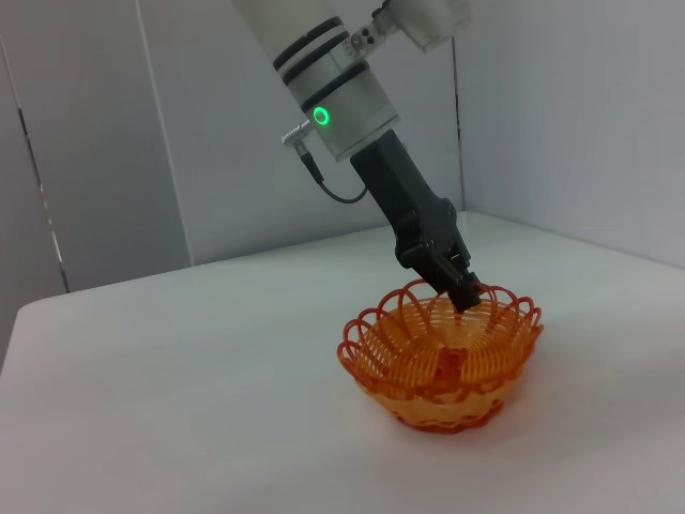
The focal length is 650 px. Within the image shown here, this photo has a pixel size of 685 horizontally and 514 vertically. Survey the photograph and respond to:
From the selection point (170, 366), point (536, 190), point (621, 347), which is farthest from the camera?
point (536, 190)

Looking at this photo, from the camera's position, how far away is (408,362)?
0.428m

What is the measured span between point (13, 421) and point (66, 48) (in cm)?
69.3

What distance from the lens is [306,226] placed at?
2.831ft

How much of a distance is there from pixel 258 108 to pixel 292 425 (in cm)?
49.6

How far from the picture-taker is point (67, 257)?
106.7 centimetres

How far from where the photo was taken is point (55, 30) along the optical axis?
38.05 inches

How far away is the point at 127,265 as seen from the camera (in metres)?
1.094

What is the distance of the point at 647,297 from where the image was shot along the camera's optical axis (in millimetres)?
550

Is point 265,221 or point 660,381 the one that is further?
point 265,221

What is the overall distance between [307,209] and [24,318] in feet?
1.171

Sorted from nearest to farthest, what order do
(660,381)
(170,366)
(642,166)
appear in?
1. (660,381)
2. (170,366)
3. (642,166)

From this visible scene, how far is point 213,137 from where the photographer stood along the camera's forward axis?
0.799 meters

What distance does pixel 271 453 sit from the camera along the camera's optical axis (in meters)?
0.388

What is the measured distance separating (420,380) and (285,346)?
16.2cm

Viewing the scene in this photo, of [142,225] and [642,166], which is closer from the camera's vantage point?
[642,166]

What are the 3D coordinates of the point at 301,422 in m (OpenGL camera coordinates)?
(-0.031, -0.106, -0.419)

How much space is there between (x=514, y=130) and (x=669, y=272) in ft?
0.887

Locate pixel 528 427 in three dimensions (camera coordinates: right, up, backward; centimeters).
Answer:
(10.5, -10.0, -38.4)

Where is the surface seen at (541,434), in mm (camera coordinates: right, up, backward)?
(110, -101, -376)

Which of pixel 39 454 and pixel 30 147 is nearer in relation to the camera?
pixel 39 454

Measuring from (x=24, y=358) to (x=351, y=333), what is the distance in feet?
0.964

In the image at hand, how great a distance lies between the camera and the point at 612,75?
629 millimetres
